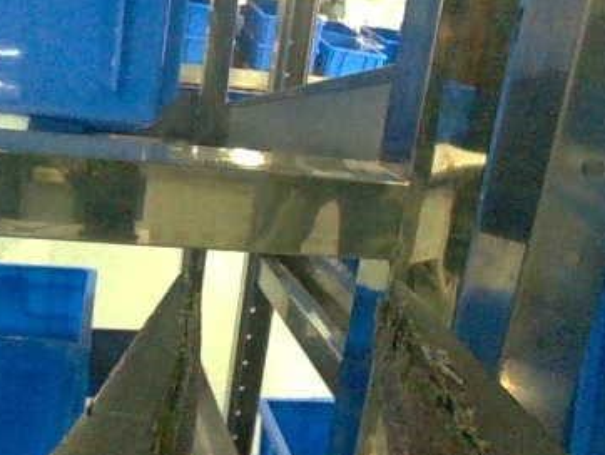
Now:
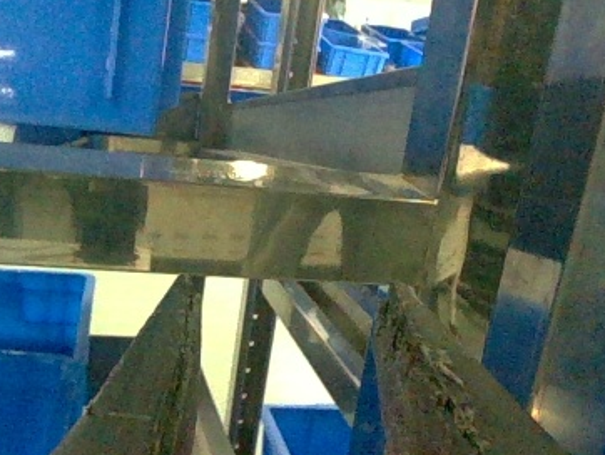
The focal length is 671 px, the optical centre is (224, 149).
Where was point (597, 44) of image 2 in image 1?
[557, 43]
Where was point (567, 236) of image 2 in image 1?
[530, 219]
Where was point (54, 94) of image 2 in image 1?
[64, 88]
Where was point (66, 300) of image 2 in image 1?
[68, 294]
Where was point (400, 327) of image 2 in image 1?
on the gripper
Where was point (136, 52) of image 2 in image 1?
[138, 50]
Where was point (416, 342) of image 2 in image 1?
on the gripper
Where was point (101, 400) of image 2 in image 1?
on the gripper
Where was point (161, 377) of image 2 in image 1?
on the gripper
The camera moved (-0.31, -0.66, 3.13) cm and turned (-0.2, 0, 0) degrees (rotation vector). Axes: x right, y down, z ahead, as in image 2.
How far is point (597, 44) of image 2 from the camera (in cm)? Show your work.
Same point in image 1: (557, 43)
Lens distortion: small
With the camera's turn undone = (557, 43) rotated by (0.2, 0, 0) degrees = (557, 41)
Shift in x = 557 - 597 = -40 px
Pixels from centre = 557 - 224 = 333 px
Depth = (focal length * move right - pixels from centre * move ahead) / shift = (671 * (-0.31) - 333 * 3.13) / (-40) = (-208.01 - 1042.29) / (-40) = -1250.3 / (-40) = 31.3 cm
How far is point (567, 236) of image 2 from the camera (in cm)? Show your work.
Same point in image 1: (530, 219)
Lens distortion: small
With the camera's turn undone = (530, 219) rotated by (0.2, 0, 0) degrees = (530, 217)
Shift in x = 530 - 567 = -37 px
Pixels from centre = 530 - 224 = 306 px
Depth = (focal length * move right - pixels from centre * move ahead) / shift = (671 * (-0.31) - 306 * 3.13) / (-37) = (-208.01 - 957.78) / (-37) = -1165.79 / (-37) = 31.5 cm
